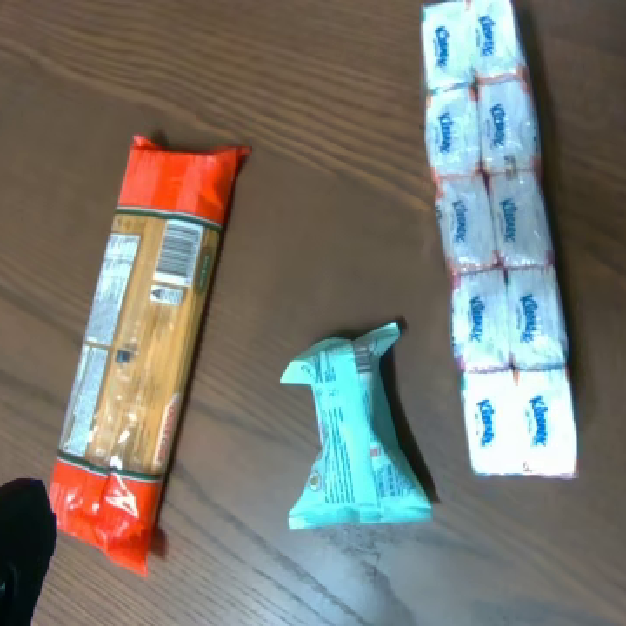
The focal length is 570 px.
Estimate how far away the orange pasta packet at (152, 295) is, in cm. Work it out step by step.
Actual size: about 27.6 cm
Edges: (93, 544), (187, 154)
Size in the image = sqrt((187 - 93)^2 + (544 - 154)^2) = 401 px
Depth = focal length * actual size / size in the image = 570 * 27.6 / 401 = 39.2 cm
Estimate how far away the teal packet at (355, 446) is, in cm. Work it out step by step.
Actual size: about 11.0 cm
Edges: (349, 342), (360, 522)
Size in the image = sqrt((360 - 349)^2 + (522 - 342)^2) = 180 px
Depth = focal length * actual size / size in the image = 570 * 11.0 / 180 = 34.8 cm
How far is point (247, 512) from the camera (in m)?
0.39
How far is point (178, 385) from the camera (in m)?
0.40
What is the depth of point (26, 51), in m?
0.50
